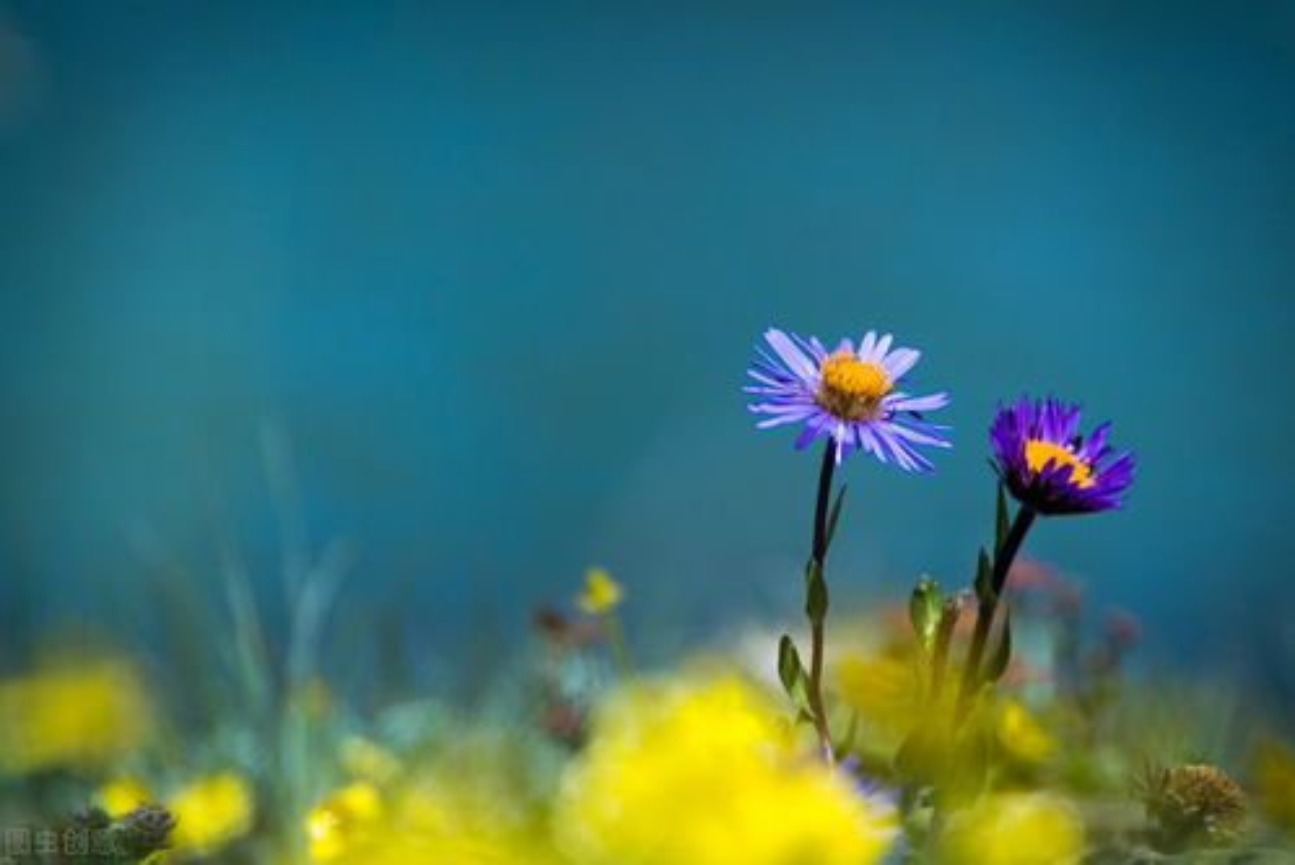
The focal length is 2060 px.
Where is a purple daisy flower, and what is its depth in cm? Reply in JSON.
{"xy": [847, 396], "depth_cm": 35.7}
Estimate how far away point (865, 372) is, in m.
0.358
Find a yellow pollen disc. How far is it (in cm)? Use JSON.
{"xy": [852, 385], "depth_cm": 35.6}
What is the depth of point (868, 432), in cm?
35.4
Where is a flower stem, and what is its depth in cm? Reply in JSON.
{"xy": [823, 609], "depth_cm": 34.4}
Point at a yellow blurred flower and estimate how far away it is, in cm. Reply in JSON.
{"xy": [1016, 832], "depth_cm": 30.2}
